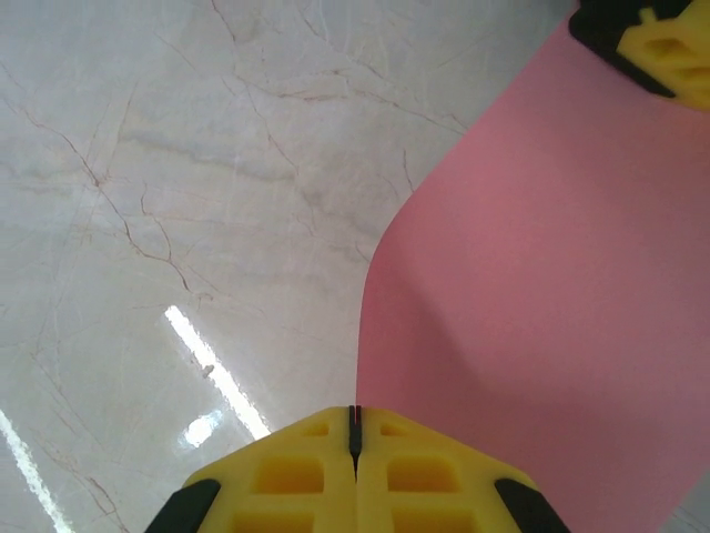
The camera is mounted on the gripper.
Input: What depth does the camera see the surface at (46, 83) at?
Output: Somewhere near 15.9 cm.
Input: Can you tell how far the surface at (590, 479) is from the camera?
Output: 11.3 cm or so.
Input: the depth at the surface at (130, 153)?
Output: It's roughly 14.7 cm from the lens.
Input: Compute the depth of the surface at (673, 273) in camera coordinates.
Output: Looks like 11.4 cm.
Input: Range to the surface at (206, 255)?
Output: Its depth is about 13.6 cm.
